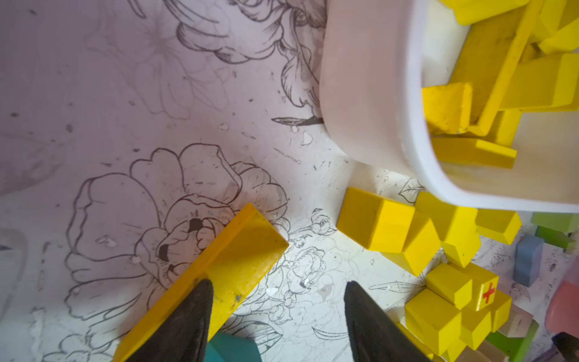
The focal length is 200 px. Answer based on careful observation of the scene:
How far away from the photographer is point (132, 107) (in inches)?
3.39

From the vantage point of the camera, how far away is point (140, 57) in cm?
8.4

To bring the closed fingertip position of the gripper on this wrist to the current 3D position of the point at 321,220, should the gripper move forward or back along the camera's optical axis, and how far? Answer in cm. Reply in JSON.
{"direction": "forward", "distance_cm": 4.0}

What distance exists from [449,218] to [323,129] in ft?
0.369

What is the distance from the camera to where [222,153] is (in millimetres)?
103

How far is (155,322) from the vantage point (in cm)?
9.3

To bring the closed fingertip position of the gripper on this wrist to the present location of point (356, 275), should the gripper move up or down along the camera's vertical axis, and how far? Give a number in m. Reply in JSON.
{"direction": "down", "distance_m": 0.021}

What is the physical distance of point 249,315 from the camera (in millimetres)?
127

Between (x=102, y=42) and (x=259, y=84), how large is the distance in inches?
2.52

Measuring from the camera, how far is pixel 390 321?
69mm

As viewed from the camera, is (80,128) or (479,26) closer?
(80,128)

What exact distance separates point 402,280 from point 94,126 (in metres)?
0.236

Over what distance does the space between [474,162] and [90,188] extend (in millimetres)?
220

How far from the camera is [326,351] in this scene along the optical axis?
0.160 meters

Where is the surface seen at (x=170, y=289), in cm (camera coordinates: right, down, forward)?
(-5.5, 5.3, 10.3)

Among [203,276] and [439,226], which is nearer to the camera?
[203,276]

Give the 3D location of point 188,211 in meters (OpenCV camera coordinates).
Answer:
(-0.046, 0.016, 0.102)

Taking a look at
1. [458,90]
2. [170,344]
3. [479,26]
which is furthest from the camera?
[479,26]

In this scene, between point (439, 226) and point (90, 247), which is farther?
point (439, 226)

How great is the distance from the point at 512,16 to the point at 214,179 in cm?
21.0

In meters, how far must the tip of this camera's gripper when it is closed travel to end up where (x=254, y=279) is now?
0.018

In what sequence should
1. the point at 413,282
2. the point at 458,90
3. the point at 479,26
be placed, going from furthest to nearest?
the point at 413,282, the point at 479,26, the point at 458,90

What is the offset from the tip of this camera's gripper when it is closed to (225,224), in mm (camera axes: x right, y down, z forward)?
(-30, -27, 16)

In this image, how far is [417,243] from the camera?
0.132m

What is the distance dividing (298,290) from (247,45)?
14.1 cm

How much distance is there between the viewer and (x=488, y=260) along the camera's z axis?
24.4cm

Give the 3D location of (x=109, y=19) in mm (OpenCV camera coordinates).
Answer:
(-66, -58, 78)
